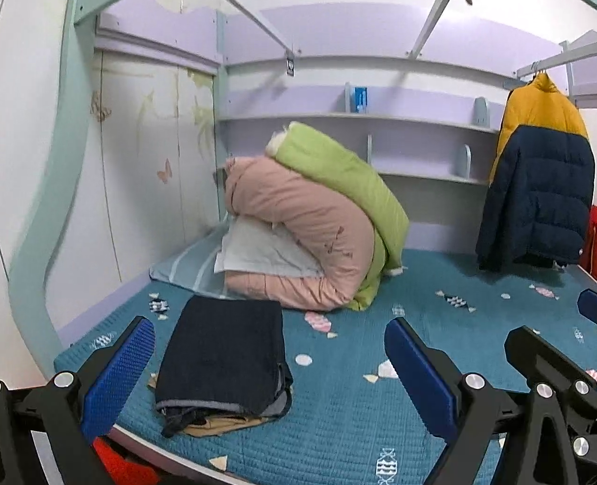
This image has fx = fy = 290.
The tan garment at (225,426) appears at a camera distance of 0.463 m.
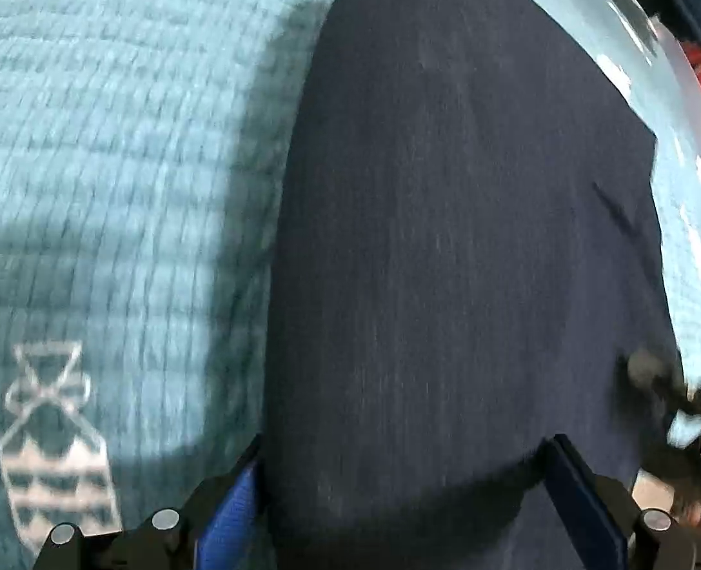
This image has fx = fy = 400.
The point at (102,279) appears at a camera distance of 0.105 m.
